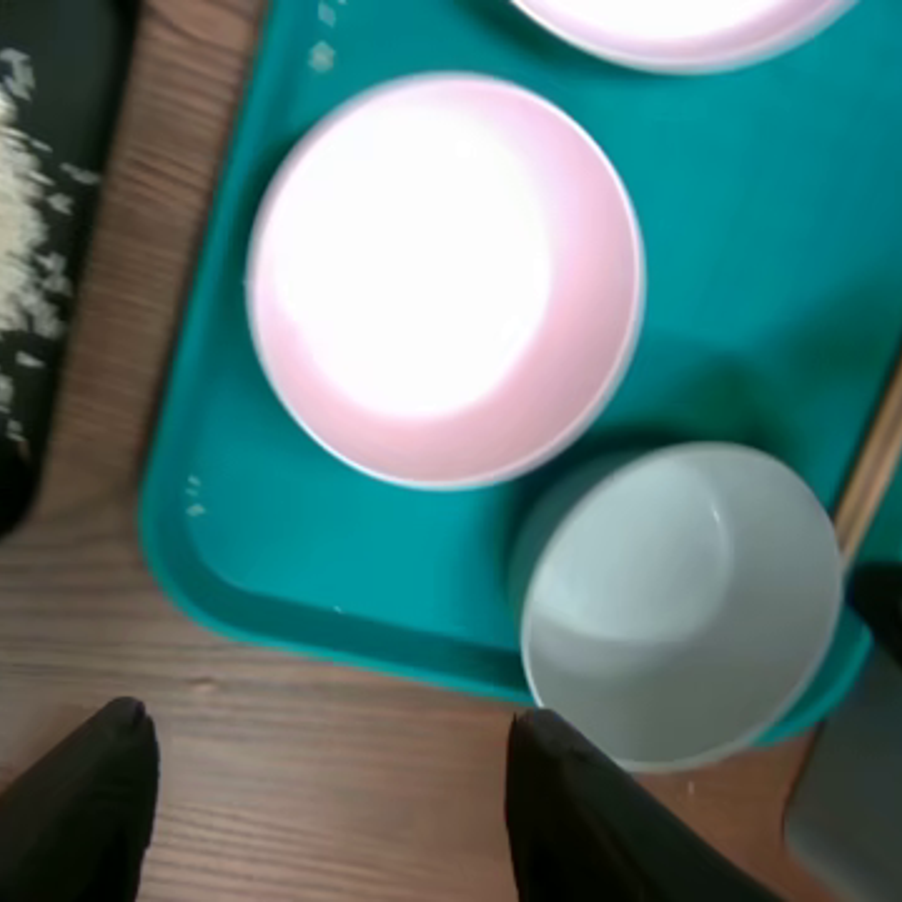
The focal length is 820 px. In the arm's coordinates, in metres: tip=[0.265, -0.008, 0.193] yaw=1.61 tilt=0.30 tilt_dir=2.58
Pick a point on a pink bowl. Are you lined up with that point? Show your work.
Pink bowl: at (447, 276)
Where the gripper would land: (235, 432)
Offset right in the image: about 0.071 m
Offset up in the image: about 0.054 m
Image right, in the arm's axes = (cos(yaw), sin(yaw)) = (cos(1.61), sin(1.61)) = (-0.039, 0.999)
Image up, in the arm's axes = (-sin(yaw), cos(yaw)) = (-0.999, -0.039)
Move = offset right * image right + offset up * image up = 0.071 * (-0.039, 0.999) + 0.054 * (-0.999, -0.039) = (-0.057, 0.069) m
Target = tip + move = (0.265, -0.008) + (-0.057, 0.069) = (0.208, 0.061) m
Distance to move = sqrt((-0.057)^2 + 0.069^2) = 0.089 m
Lined up (within 0.02 m)? 0.089 >= 0.02, so no
